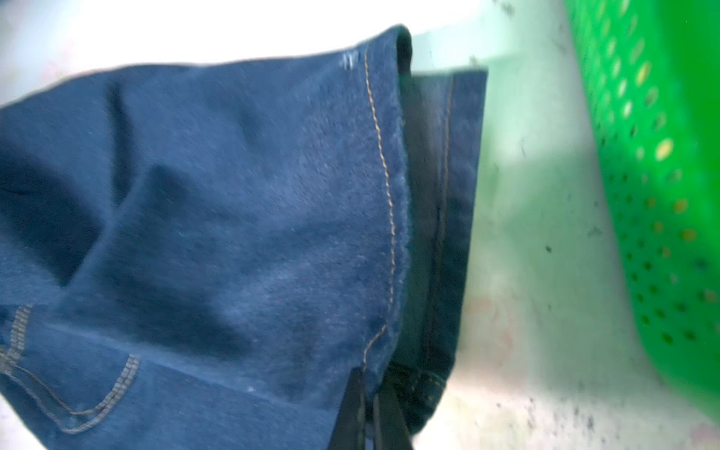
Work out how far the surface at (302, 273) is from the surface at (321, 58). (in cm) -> 11.1 centimeters
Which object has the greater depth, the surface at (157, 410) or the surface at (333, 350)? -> The surface at (157, 410)
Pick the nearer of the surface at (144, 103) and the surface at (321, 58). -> The surface at (321, 58)
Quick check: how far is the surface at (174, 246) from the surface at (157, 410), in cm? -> 9.6 centimeters
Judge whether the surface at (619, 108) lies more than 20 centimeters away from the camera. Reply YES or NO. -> NO
